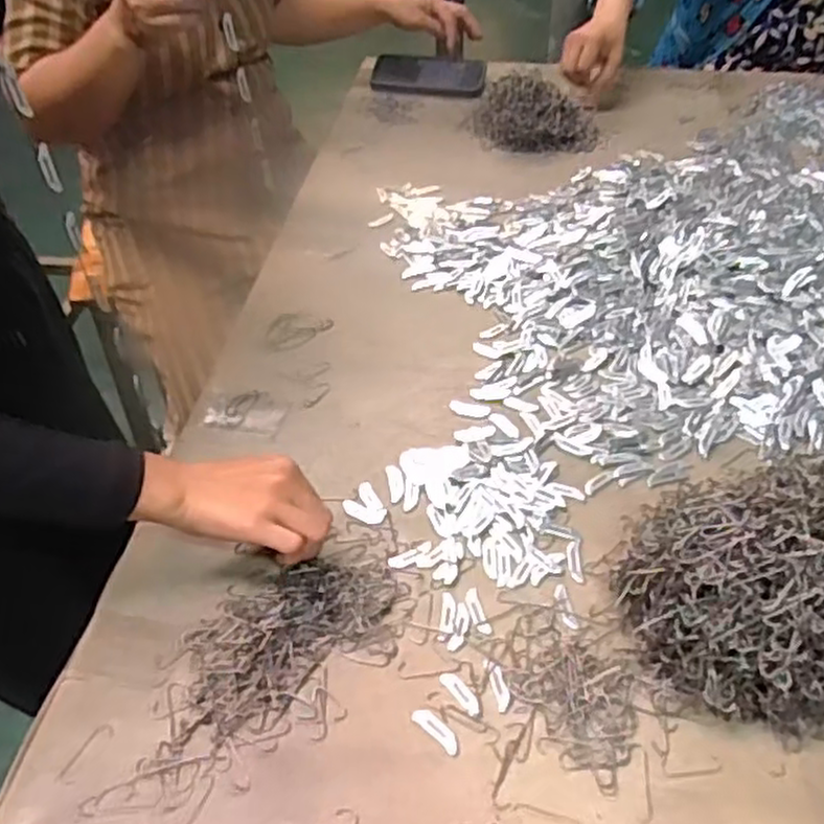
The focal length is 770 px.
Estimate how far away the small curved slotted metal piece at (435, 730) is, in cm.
49.4
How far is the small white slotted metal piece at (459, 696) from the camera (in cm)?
51.3
